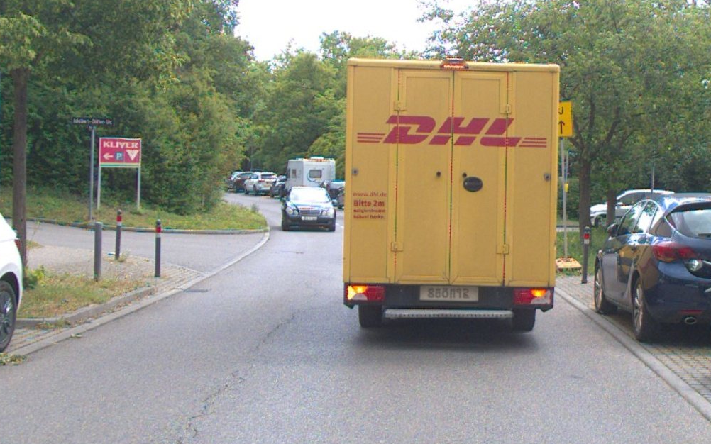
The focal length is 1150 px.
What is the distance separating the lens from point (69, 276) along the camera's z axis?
54.8ft

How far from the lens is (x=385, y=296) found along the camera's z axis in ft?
36.2

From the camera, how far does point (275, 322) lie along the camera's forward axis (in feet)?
43.4

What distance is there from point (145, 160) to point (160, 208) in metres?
1.47

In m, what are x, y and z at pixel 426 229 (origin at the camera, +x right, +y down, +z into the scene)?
(0.67, 0.07, 10.94)

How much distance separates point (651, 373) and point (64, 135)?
88.7 ft

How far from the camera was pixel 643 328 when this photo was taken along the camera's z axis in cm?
1138

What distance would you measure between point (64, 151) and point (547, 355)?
25913 mm

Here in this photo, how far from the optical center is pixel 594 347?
11.1 metres

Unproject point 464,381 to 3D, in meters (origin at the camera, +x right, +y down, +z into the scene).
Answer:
(0.87, 1.21, 9.10)

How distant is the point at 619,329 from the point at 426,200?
9.71ft

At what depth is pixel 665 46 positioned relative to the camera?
76.0 ft

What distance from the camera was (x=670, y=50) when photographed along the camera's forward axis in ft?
78.1

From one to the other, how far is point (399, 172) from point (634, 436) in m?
4.33

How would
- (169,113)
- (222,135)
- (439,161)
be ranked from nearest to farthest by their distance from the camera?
(439,161), (169,113), (222,135)

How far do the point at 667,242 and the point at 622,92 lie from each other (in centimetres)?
1156

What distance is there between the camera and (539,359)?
10.5 m

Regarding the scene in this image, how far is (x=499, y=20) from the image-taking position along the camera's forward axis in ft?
79.1

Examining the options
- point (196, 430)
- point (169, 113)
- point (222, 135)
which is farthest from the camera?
point (222, 135)

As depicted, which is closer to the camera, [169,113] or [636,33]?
[636,33]

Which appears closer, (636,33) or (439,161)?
(439,161)

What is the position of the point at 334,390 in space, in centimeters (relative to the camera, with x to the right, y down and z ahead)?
(-15, 122, 882)

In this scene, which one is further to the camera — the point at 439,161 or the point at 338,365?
the point at 439,161
